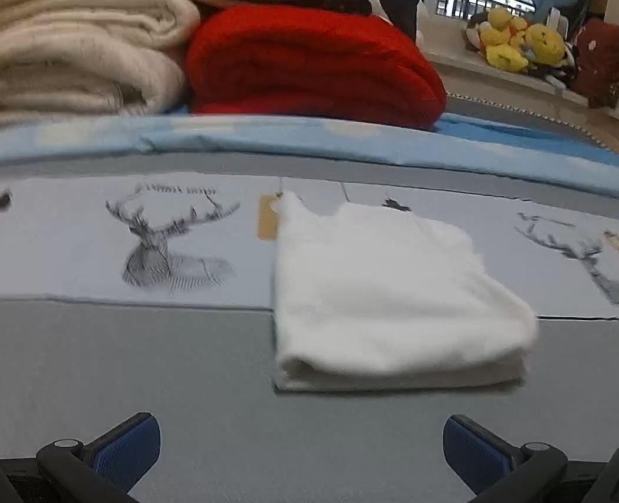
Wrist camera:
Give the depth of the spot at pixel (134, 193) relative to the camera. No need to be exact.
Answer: 0.60 m
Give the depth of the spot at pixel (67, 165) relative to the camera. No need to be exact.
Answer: 0.69 m
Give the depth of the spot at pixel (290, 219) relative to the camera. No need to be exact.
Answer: 0.49 m
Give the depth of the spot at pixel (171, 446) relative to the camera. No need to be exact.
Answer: 0.28 m
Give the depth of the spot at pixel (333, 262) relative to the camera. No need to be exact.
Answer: 0.41 m
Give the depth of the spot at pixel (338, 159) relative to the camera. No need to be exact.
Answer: 0.79 m
